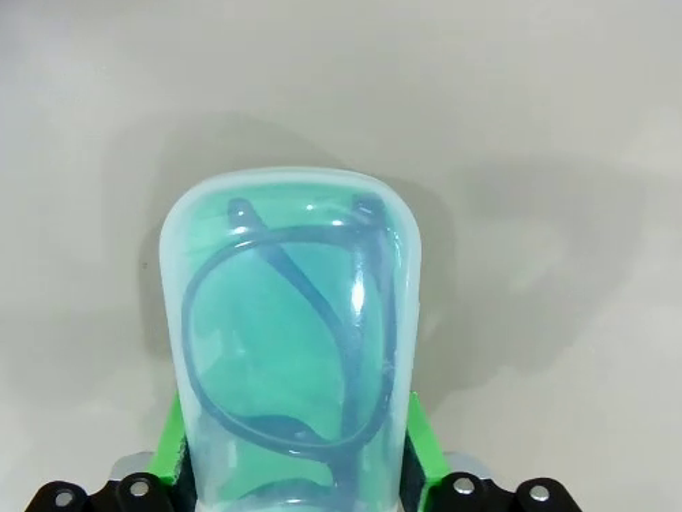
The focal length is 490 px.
how much further back is point (652, 228) compared to the mint green case at (292, 335)
Tell me briefly. -> About 31 millimetres.
How far does point (379, 311) sit from the mint green case at (292, 335)? Tell me briefly. -> About 20 millimetres, straight-line.
depth from camera for point (242, 32)
Tell me briefly. -> The depth is 119 millimetres.
From the camera's point of view, is point (285, 385) more than 200 millimetres away? -> No
Please report the distance between the lens and point (368, 78). Tell me briefly. -> It's about 124 millimetres away.
Please give distance of point (652, 228) from point (368, 78). Tell me briefly. -> That's roughly 102 millimetres.
